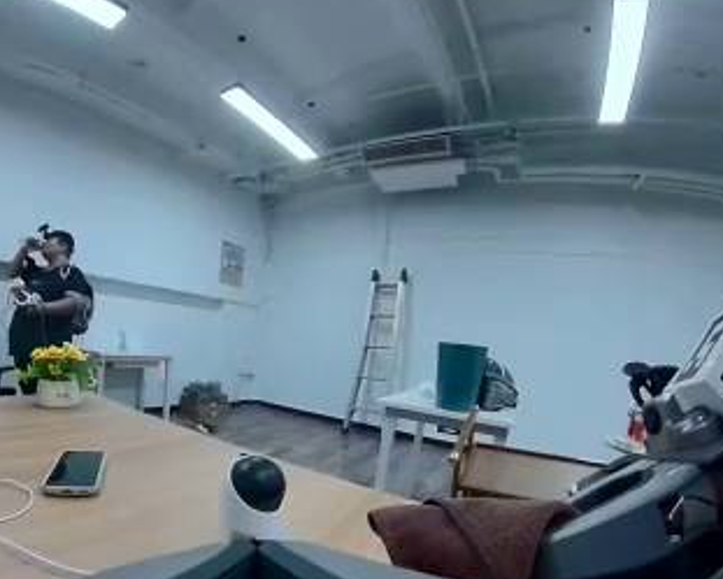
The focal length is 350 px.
> The surface at (94, 117) and the surface at (526, 287): how much farther off is the second one in cm?
108 cm.
> Need the farther of the surface at (303, 189) and the surface at (140, 305) from the camera.
The surface at (303, 189).
> Please compare the surface at (238, 54) and the cloth near (473, 538) and say which is nearer to the camera.
The cloth near (473, 538).
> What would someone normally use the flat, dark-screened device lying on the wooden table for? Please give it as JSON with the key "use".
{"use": "making calls, sending messages and using apps"}
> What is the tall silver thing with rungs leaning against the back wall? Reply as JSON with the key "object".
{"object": "ladder"}
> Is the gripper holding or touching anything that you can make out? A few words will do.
Nothing that can be clearly seen
